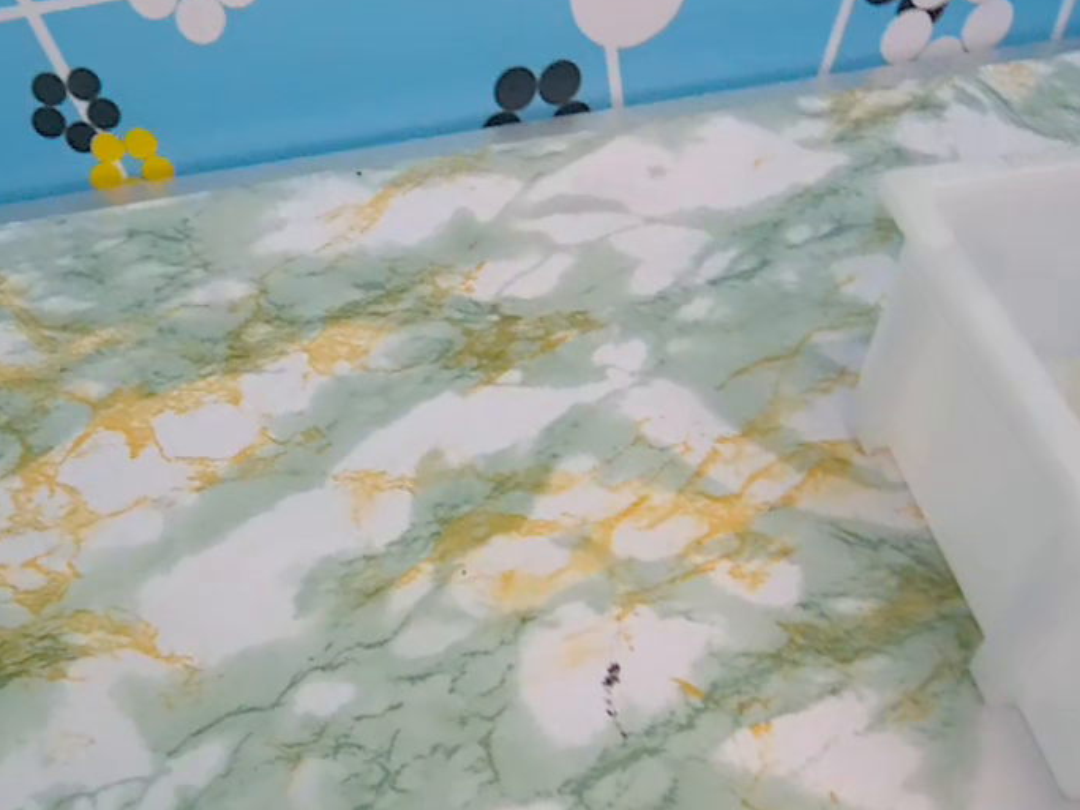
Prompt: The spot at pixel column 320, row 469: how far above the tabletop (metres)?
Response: About 0.000 metres.

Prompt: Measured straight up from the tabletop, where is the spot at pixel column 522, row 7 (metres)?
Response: About 0.030 metres.

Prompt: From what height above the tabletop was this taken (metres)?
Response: About 0.276 metres.

